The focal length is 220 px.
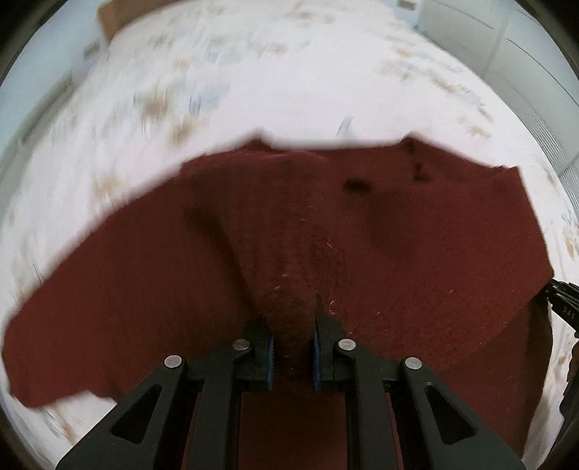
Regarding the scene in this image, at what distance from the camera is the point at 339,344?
76 mm

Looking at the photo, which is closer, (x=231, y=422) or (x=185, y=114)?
(x=231, y=422)

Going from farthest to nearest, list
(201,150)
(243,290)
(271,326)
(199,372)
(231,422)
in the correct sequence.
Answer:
(201,150) → (243,290) → (271,326) → (199,372) → (231,422)

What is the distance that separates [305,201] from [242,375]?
11.1 centimetres

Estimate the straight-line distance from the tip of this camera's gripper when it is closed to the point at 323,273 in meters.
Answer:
0.03

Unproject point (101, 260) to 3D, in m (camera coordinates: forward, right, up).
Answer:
(0.159, -0.188, -0.015)

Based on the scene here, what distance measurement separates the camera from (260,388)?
0.210 ft

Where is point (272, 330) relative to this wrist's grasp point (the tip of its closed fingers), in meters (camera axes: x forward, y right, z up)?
(-0.041, -0.008, -0.002)

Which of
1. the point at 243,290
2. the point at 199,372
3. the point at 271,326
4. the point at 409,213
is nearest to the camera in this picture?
the point at 199,372

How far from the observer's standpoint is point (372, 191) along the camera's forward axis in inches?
6.69

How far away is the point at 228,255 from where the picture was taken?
0.473 feet

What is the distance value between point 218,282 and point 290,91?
0.902ft

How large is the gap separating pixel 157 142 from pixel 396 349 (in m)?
0.33

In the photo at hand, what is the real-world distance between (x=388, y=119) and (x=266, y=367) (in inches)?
12.09

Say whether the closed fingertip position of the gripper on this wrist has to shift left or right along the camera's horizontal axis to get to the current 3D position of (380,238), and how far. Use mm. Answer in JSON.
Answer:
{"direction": "right", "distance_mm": 62}

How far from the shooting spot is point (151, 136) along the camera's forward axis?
234 millimetres

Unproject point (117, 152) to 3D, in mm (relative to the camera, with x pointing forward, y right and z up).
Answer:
(227, -254, 134)

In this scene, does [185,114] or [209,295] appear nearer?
[209,295]

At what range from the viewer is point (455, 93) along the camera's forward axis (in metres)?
0.31

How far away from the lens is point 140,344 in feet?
0.44

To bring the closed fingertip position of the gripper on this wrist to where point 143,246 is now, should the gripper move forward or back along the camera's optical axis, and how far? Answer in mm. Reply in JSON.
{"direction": "forward", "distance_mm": 29}

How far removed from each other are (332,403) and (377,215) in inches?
5.28

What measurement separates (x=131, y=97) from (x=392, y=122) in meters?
0.50

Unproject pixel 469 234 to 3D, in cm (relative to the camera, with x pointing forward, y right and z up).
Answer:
(16.0, 16.4, 1.0)

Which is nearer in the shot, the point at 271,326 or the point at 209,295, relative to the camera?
the point at 271,326

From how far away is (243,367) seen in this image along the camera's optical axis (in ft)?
0.23

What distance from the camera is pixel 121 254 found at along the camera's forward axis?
160 millimetres
